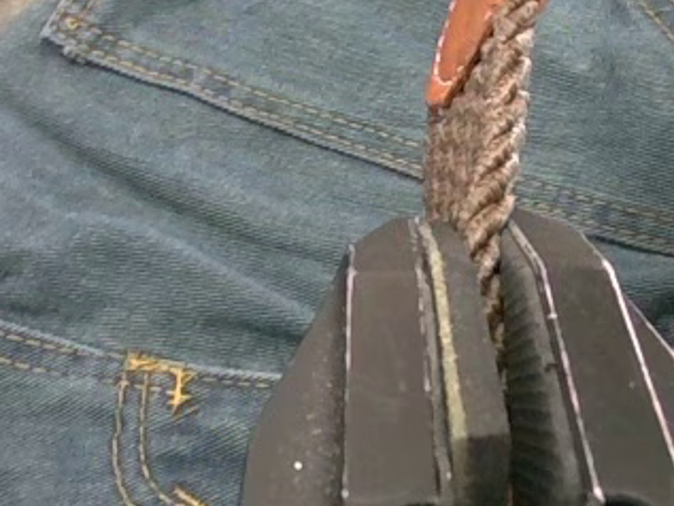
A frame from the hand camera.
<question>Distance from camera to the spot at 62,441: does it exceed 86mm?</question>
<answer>Yes</answer>
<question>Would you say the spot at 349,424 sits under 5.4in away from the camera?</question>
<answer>Yes</answer>
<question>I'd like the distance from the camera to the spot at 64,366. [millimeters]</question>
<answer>About 217mm</answer>
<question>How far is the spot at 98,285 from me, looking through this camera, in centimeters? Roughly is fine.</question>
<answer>About 22cm</answer>
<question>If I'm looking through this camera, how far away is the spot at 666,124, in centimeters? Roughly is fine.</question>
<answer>About 22cm</answer>
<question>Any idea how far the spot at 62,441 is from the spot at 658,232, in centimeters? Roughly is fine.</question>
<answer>About 16cm</answer>
